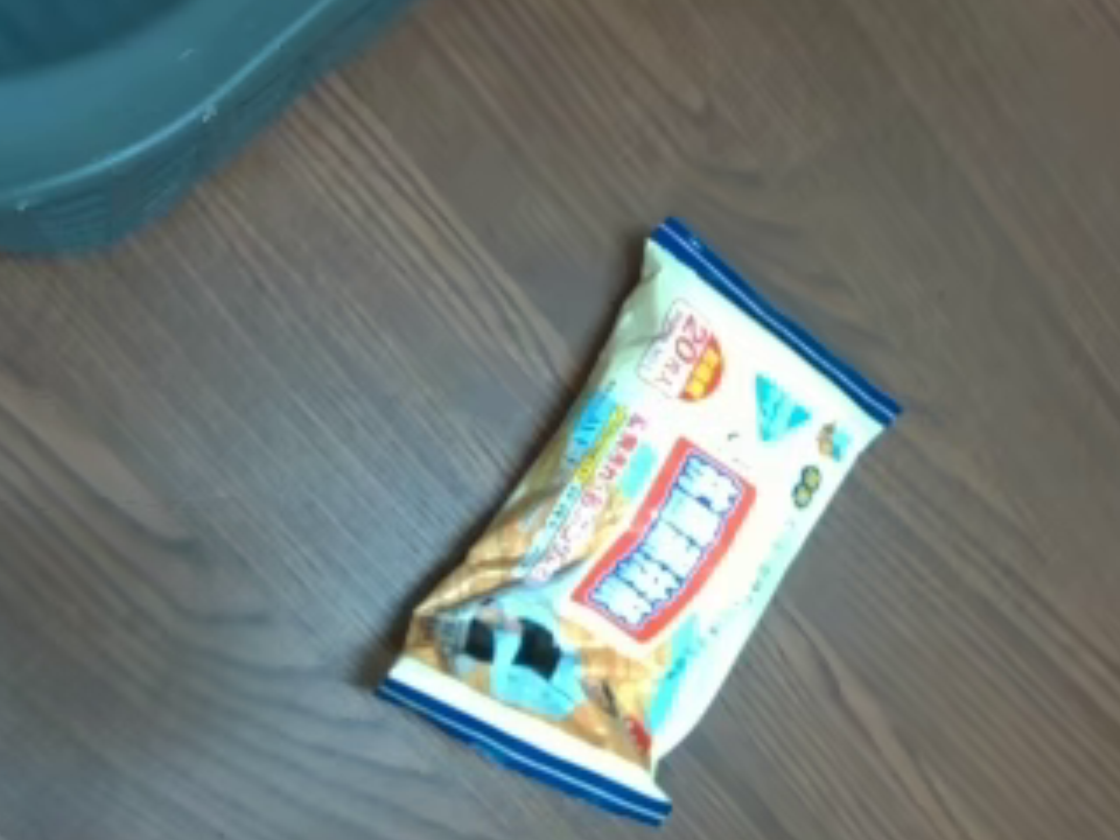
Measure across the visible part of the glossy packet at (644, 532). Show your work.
Real size ≈ 21.6 cm
Endpoints: (511, 765), (772, 310)
Size in the image = √((772 - 511)² + (765 - 310)²) = 525 px
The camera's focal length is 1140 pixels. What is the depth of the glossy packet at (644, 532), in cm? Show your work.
Depth = focal length · real size / size in the image = 1140 · 21.6 / 525 = 46.9 cm
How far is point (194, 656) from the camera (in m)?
0.424
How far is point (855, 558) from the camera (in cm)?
52.9
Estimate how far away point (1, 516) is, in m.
0.399
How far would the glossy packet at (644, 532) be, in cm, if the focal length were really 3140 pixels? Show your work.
Depth = focal length · real size / size in the image = 3140 · 21.6 / 525 = 129.2 cm
